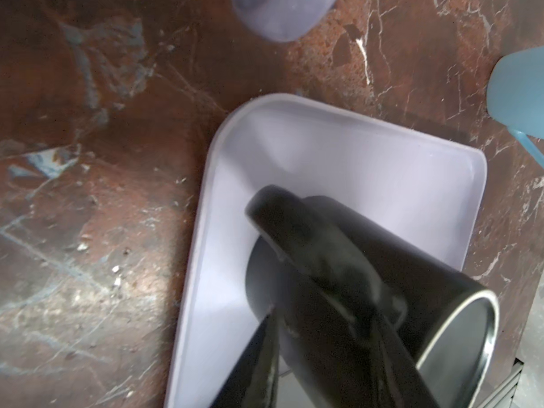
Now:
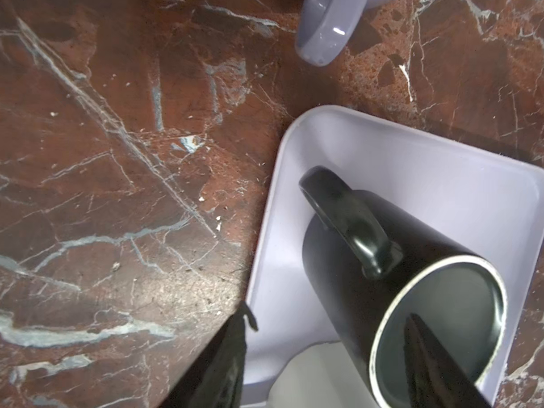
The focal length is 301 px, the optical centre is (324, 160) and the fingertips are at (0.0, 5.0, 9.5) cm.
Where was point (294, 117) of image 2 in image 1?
[227, 111]
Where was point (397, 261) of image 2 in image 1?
[402, 316]
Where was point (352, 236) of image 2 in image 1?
[337, 291]
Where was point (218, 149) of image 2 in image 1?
[104, 167]
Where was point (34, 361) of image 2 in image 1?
out of view
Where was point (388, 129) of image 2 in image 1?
[349, 121]
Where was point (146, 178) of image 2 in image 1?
out of view
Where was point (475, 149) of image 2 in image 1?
[428, 137]
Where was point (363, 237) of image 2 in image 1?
[357, 292]
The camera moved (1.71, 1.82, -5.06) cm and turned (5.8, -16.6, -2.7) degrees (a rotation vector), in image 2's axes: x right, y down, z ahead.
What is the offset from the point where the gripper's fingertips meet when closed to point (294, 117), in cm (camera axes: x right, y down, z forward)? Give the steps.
Match in image 1: (227, 111)
Lens distortion: small
With the camera's turn undone = (227, 111) rotated by (-5.8, 16.6, 2.7) degrees = (320, 141)
Shift in x = 320 - 294 = 26 px
Pixels from centre = 320 - 324 = -4 px
Depth = (focal length * move right - pixels from centre * move ahead) / shift = (301 * 1.71 - (-4) * (-5.06)) / 26 = (514.71 - 20.24) / 26 = 494.47 / 26 = 19.0 cm
Right of the camera ≈ -1.9 cm
Down from the camera ≈ -2.5 cm
Offset = (right, down, depth) - fingertips = (-1.9, -2.5, 19.0) - (0.0, 5.0, 9.5) = (-1.9, -7.5, 9.5) cm
Would the fingertips close on that exact spot? no
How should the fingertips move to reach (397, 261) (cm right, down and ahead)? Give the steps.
Match in image 1: (402, 316)
Lens distortion: small
With the camera's turn undone = (402, 316) rotated by (-5.8, 16.6, 2.7) degrees = (505, 388)
Shift in y = 388 - 261 = 127 px
Pixels from centre = 388 - 160 = 228 px
Depth = (focal length * move down - pixels from centre * move ahead) / shift = (301 * 1.82 - 228 * (-5.06)) / 127 = (547.82 - (-1153.68)) / 127 = 1701.5 / 127 = 13.4 cm
Right of the camera ≈ 3.2 cm
Down from the camera ≈ 4.2 cm
Offset = (right, down, depth) - fingertips = (3.2, 4.2, 13.4) - (0.0, 5.0, 9.5) = (3.2, -0.8, 3.9) cm
Would the fingertips close on that exact spot? no
